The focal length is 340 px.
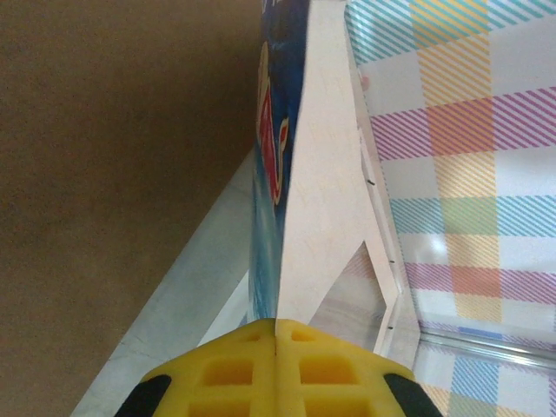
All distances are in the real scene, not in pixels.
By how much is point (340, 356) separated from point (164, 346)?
0.20 m

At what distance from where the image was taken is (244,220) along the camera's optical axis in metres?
0.30

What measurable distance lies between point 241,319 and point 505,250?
55.5 centimetres

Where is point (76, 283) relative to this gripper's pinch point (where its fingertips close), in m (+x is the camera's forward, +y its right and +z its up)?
(0.095, -0.110, -0.006)

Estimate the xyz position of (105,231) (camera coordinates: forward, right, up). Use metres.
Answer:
(0.201, -0.099, -0.013)

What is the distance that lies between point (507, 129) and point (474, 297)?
395mm

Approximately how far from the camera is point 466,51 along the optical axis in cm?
45.2

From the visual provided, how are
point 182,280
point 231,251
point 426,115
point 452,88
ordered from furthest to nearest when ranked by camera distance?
point 426,115, point 452,88, point 231,251, point 182,280

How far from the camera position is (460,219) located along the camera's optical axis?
0.62 meters

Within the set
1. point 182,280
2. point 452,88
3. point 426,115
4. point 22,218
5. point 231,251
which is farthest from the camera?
point 426,115

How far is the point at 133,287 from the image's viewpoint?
8.51 inches

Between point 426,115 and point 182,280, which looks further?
point 426,115

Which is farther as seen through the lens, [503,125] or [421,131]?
[421,131]

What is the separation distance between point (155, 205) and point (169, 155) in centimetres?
3.7

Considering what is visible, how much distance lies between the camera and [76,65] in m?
0.19

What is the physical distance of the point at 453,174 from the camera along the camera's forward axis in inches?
22.40

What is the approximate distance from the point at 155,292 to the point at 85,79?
138 millimetres

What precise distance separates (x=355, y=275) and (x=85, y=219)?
384 millimetres

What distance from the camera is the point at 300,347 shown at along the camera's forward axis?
73 mm

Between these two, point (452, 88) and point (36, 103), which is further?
point (452, 88)

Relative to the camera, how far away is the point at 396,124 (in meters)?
0.56

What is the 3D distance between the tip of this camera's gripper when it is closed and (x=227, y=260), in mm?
198

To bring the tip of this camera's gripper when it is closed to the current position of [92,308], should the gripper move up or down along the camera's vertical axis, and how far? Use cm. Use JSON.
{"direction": "down", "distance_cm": 2.2}

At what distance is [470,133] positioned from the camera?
0.52 m

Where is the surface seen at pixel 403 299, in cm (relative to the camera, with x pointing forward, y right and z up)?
(72.9, 28.0, -19.2)

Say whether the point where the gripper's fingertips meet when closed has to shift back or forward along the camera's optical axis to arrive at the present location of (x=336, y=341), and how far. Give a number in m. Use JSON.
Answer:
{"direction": "back", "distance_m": 0.017}

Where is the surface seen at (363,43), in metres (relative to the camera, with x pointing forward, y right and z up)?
(0.503, 0.134, 0.246)
